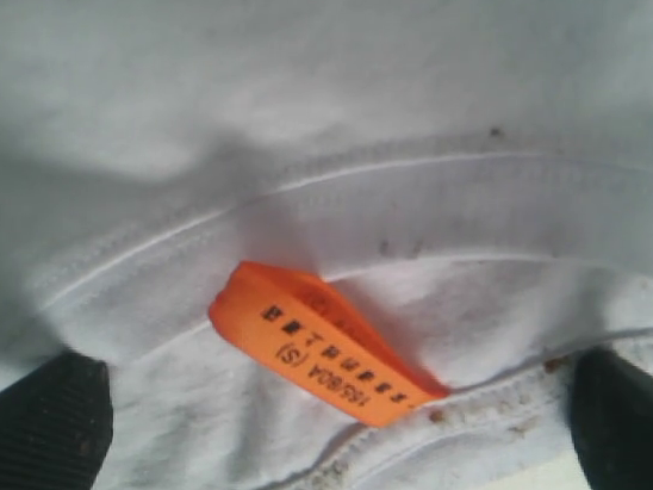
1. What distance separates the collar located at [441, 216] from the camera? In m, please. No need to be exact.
0.09 meters, roughly.
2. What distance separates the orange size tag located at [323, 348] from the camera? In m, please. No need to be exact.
0.10 meters, roughly.
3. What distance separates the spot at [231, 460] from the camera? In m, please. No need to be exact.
0.13 meters, roughly.
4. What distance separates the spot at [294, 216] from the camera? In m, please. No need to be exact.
0.10 meters, roughly.
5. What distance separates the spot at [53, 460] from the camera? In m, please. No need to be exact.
0.10 meters, roughly.
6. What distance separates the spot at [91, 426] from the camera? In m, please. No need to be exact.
0.11 meters, roughly.
